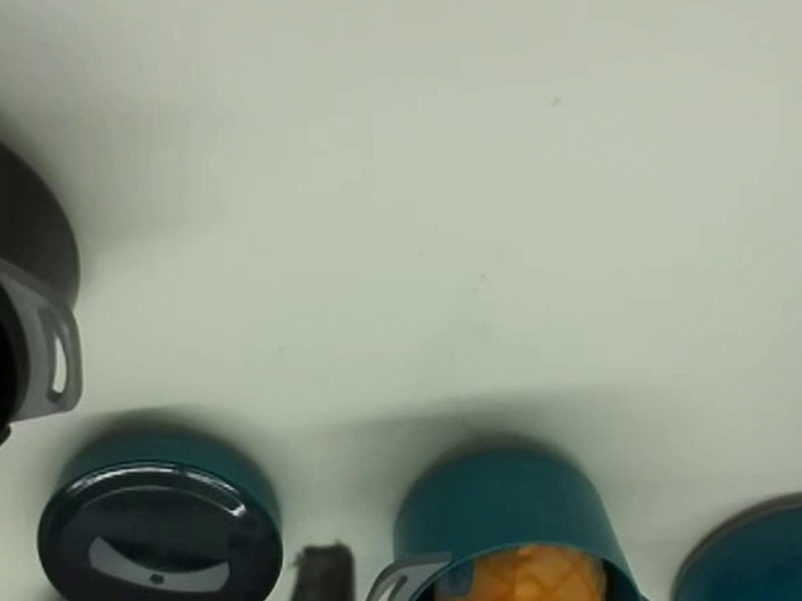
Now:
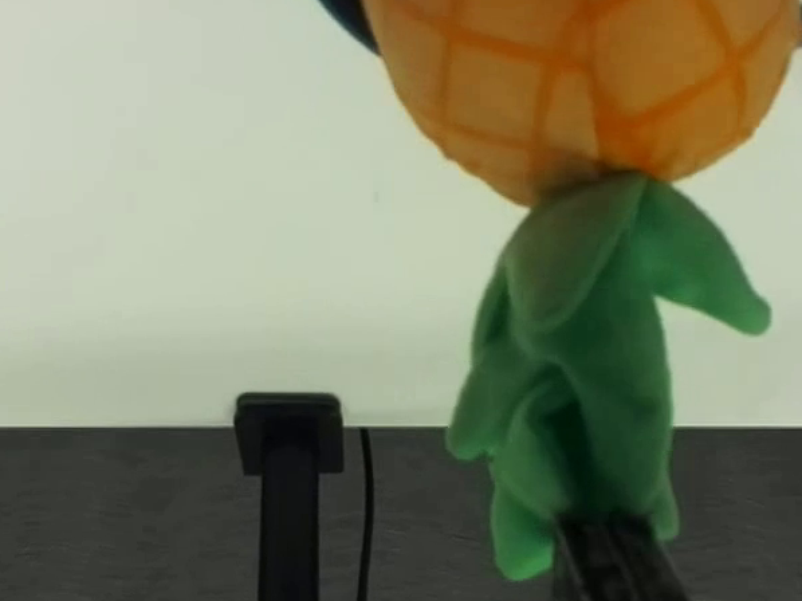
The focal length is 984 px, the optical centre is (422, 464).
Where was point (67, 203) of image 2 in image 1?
out of view
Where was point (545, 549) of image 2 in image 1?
moved
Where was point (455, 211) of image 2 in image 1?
out of view
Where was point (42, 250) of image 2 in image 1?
out of view
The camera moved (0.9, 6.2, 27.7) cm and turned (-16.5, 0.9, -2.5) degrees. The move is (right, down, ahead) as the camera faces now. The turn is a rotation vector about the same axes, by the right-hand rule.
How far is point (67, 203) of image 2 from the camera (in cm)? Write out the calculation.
In image 1: out of view, so can't triangulate
Depth by eye ≈ 32.7 cm
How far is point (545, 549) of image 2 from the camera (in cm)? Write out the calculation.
In image 1: it moved, so can't triangulate
Depth by eye ≈ 16.8 cm
